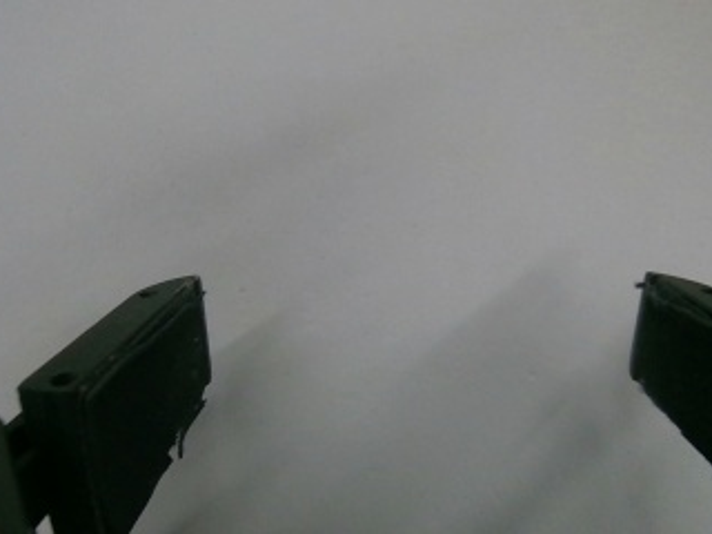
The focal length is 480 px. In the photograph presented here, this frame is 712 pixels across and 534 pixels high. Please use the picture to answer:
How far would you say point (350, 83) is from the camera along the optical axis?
6.08 inches

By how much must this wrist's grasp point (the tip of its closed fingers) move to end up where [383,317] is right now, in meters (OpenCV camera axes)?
(-0.006, 0.005, 0.008)

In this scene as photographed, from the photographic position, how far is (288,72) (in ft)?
0.514

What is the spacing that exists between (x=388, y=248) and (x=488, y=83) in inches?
2.72

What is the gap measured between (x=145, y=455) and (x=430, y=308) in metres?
0.073

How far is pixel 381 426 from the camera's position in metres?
0.110

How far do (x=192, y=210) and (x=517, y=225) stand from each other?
0.090m

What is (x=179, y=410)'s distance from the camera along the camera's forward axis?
8.0 cm

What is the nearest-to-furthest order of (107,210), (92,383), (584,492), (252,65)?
(92,383) → (584,492) → (107,210) → (252,65)

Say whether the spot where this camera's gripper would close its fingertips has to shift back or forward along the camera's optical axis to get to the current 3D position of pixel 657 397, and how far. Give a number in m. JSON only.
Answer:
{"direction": "back", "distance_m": 0.028}

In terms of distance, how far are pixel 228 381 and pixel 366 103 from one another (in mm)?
92

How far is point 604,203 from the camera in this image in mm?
135

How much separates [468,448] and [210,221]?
8.8 centimetres

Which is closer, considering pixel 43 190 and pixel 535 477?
pixel 535 477

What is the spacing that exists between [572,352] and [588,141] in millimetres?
68

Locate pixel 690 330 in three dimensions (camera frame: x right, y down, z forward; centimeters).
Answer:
(5.4, 1.0, 7.5)

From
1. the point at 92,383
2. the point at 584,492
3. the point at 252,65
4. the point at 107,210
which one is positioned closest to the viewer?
the point at 92,383

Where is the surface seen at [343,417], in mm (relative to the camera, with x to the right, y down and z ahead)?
(-3, 34, 111)

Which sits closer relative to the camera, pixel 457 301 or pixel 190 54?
pixel 457 301

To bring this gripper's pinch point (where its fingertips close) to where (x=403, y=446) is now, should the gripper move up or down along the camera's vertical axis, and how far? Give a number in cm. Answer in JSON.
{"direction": "down", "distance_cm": 3.3}

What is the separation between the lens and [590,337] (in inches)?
4.64

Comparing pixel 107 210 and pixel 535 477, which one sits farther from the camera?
pixel 107 210

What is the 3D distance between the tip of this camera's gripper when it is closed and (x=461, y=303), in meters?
0.017

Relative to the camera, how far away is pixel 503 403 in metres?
0.111

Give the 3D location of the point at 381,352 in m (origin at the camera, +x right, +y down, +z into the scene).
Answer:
(0.006, 0.021, 0.117)

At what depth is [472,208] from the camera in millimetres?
134

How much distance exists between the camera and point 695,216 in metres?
0.133
